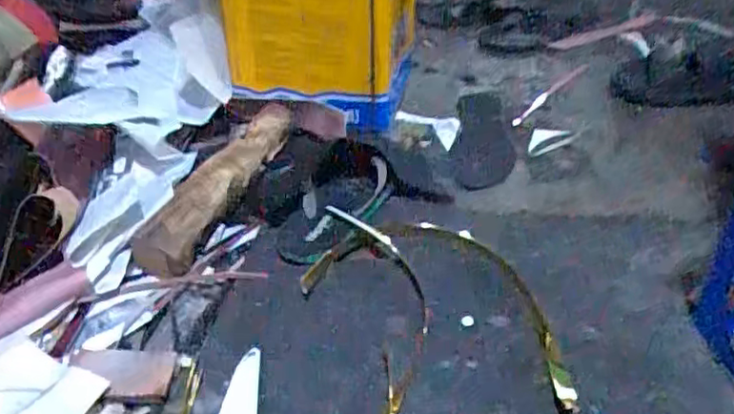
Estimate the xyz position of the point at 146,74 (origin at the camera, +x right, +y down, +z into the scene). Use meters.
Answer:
(-0.360, -0.215, 1.056)

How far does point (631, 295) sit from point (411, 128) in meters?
0.387

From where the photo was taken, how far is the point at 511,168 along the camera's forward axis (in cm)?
84.8

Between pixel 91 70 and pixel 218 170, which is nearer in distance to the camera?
pixel 218 170

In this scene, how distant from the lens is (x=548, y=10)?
101.0 cm

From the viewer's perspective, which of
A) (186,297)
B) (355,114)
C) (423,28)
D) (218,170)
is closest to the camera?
(186,297)

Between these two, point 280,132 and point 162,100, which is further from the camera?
point 162,100

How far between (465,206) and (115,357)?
44.1 cm

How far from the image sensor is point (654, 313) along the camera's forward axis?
0.660 m

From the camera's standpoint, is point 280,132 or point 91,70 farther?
point 91,70

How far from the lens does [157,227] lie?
29.16 inches

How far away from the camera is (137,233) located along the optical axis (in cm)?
73.4

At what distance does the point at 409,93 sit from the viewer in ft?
3.701

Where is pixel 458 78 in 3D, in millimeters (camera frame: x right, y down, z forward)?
(159, -222, 1123)

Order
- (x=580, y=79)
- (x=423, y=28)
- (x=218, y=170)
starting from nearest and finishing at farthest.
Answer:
(x=218, y=170) → (x=580, y=79) → (x=423, y=28)

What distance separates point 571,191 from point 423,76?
38.7cm

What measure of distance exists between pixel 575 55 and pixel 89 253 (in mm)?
810

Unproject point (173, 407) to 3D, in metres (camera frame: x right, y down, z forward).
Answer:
(-0.182, 0.189, 0.609)

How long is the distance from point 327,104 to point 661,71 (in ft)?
1.650

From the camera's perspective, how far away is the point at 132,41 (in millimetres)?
1113

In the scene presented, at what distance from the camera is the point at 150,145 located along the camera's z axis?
0.846 metres

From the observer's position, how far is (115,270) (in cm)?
72.6

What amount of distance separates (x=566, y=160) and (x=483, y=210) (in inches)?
5.93
